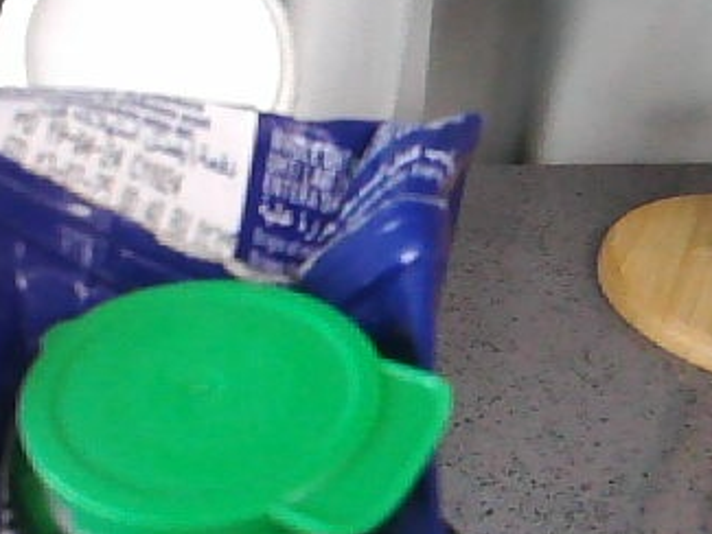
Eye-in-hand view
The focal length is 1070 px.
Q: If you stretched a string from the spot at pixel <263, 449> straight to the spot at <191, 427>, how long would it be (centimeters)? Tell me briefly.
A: About 0.6 centimeters.
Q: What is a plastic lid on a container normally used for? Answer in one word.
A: Covering
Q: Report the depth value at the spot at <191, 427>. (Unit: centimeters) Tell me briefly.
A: 8.0 centimeters or so.
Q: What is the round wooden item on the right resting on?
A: The round wooden item is resting on a speckled grey surface.
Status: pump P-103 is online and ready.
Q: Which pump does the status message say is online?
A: The status message says pump P-103 is online.
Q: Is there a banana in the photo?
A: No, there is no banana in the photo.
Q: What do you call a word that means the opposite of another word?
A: An antonym
